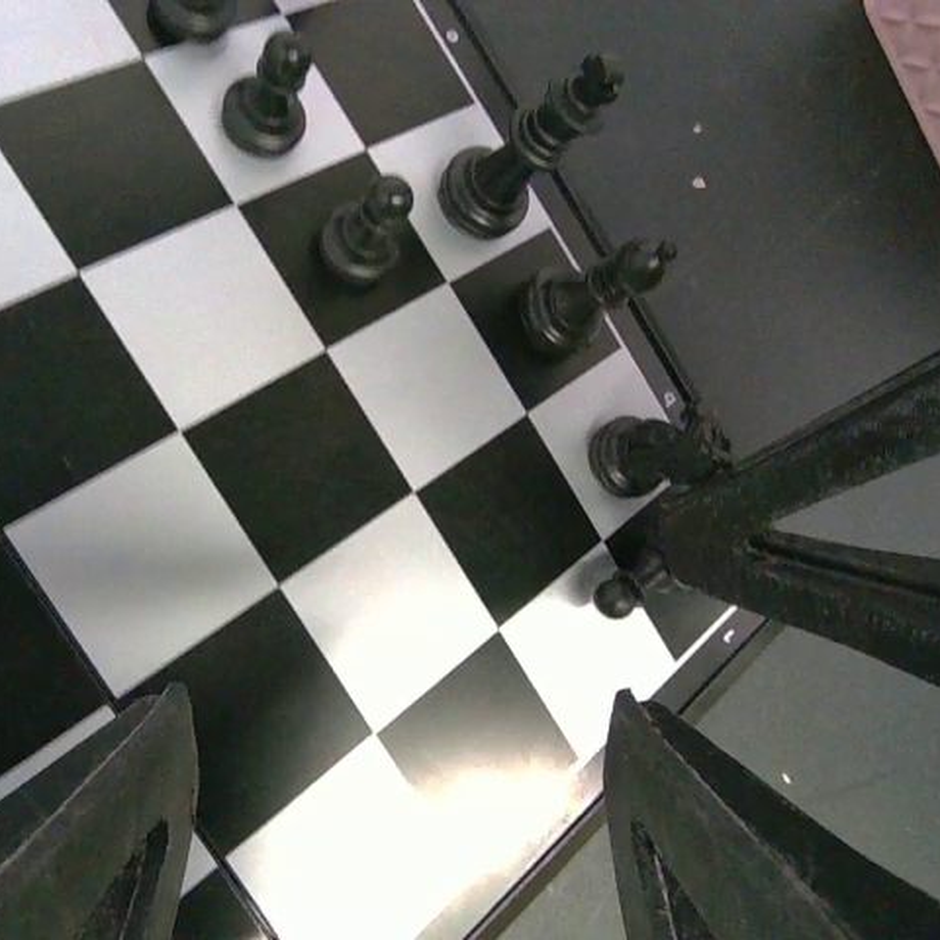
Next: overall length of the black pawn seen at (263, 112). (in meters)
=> 0.021 meters.
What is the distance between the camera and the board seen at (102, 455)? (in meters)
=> 0.126 meters.
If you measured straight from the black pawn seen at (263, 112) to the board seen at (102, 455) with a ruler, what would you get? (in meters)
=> 0.067 meters.
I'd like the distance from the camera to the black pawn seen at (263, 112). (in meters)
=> 0.137 meters.
